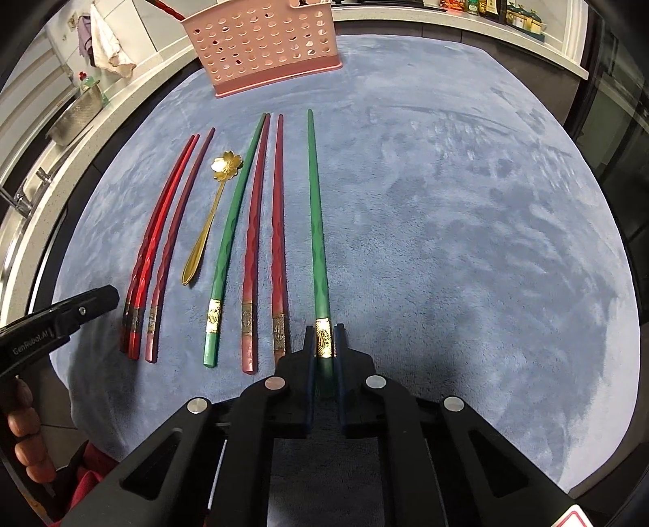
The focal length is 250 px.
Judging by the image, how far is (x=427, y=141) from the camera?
17.2cm

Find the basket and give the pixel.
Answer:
[259,44]

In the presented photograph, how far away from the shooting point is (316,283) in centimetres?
13.8

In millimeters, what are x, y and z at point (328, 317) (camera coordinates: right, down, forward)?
(1, 23, 129)

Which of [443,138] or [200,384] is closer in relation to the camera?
[200,384]

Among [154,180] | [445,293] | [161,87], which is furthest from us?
[161,87]

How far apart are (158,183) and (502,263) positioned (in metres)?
0.311

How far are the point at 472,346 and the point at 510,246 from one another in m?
0.070

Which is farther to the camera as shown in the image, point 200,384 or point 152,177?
point 152,177

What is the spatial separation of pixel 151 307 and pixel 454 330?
7.63 inches

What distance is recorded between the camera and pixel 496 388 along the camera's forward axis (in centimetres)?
9.8

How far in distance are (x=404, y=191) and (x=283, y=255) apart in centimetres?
8.8

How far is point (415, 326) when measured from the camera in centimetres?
12.0

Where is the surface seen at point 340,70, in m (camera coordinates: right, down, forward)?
(0.019, -0.268, 0.253)

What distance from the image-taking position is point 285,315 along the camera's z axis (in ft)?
0.435

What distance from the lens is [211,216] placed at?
175 millimetres

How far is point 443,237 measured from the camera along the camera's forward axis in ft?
0.449

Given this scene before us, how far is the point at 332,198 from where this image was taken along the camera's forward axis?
0.162 metres

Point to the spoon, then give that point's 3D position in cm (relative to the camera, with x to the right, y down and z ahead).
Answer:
[211, 214], at (-8.8, -4.5, 17.5)
